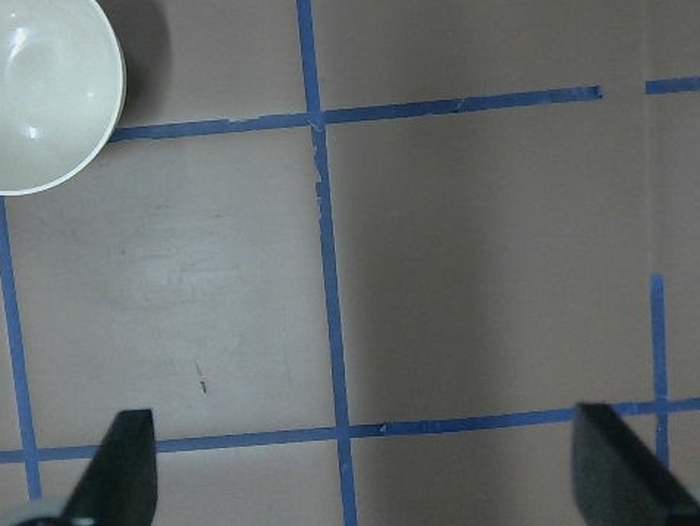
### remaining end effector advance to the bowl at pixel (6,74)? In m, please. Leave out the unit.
0.346

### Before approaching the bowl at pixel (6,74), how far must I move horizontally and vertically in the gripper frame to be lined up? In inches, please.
left: 9.2 / up: 3.7

